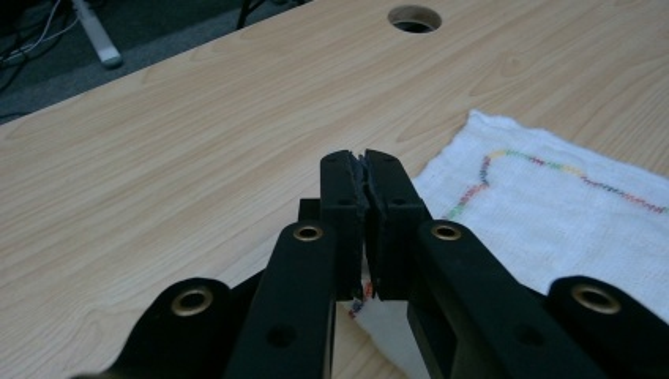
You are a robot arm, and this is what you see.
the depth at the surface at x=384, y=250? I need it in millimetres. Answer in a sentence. The range from the camera to the surface at x=384, y=250 is 84 mm.
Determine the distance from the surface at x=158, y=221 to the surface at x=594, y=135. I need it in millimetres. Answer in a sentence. Taking depth into account, the surface at x=158, y=221 and the surface at x=594, y=135 are 285 mm apart.
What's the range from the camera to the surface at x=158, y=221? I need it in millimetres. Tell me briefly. The surface at x=158, y=221 is at a depth of 191 mm.
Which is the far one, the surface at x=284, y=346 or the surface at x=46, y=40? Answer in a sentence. Measured from the camera, the farther of the surface at x=284, y=346 and the surface at x=46, y=40 is the surface at x=46, y=40.
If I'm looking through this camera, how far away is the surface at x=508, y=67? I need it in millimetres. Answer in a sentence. The range from the camera to the surface at x=508, y=67 is 275 mm.
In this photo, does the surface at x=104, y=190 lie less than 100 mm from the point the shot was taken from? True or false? false
